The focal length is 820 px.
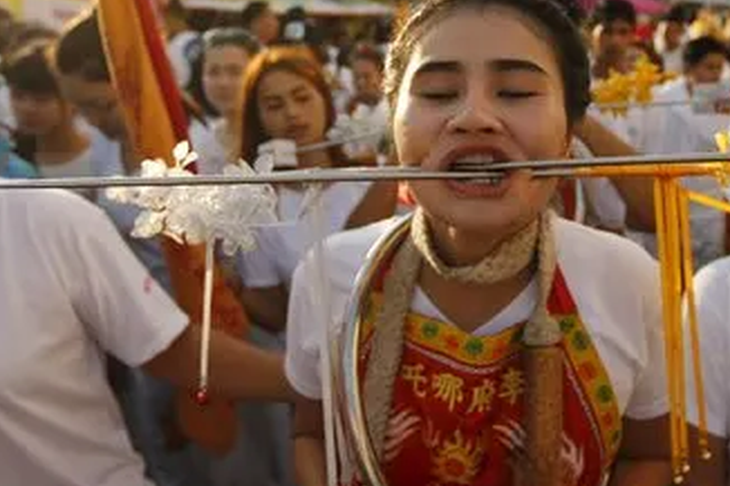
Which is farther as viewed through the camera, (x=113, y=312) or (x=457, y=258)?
(x=113, y=312)

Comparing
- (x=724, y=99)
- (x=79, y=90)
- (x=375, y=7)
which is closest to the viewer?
(x=79, y=90)

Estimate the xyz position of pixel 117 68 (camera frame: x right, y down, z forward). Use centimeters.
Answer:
(-58, -42, 205)

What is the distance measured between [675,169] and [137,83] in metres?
1.41

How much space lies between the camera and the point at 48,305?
5.62ft

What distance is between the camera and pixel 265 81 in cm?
314

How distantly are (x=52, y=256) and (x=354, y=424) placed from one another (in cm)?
81

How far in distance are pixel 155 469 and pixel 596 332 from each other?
2.69 m

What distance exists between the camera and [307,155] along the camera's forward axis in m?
3.10

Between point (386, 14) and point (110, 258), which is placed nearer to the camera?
point (110, 258)

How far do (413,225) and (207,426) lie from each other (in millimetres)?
952

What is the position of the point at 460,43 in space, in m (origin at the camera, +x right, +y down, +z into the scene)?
(0.14, -0.30, 1.20)

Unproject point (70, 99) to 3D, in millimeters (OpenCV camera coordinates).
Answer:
(-1177, -591, 3525)

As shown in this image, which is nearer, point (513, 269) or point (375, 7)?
point (513, 269)

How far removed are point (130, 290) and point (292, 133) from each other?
4.76 ft

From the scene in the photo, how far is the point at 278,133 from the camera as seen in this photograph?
3139 mm

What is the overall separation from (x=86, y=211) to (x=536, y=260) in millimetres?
991

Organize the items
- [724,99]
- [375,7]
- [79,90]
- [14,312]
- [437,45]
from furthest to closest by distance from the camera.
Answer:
[375,7] → [724,99] → [79,90] → [14,312] → [437,45]

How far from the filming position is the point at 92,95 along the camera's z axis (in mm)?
3458

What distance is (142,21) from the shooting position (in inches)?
80.3

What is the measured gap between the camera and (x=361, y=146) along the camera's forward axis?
364cm

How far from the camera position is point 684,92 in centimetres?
508

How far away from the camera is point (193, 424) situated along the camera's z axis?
6.88ft
